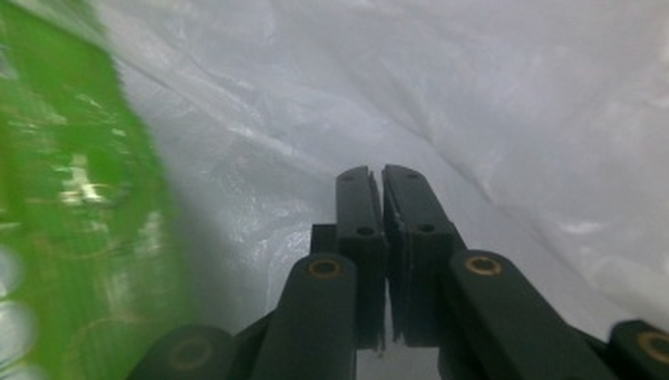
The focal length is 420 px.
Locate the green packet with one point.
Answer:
(41, 213)

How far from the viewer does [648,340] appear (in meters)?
0.057

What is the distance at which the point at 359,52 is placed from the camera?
0.486 ft

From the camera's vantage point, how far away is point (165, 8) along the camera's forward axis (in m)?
0.160

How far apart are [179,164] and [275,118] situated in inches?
1.40

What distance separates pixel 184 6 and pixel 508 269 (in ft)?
0.494

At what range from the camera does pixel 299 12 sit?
153 mm

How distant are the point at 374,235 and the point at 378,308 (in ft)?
0.045

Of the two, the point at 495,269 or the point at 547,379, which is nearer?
the point at 547,379

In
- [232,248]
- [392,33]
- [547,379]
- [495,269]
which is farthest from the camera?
[392,33]

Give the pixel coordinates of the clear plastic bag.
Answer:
(510,70)

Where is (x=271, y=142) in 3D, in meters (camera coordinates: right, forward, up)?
(-0.021, 0.137, 0.015)

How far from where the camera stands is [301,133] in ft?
0.452

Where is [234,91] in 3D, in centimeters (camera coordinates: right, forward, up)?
(-3.5, 14.7, 3.5)

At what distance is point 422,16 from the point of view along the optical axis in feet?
0.487

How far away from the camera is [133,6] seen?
0.161 m

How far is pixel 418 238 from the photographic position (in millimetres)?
78

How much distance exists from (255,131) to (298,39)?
0.040 m

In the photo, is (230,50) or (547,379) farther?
(230,50)
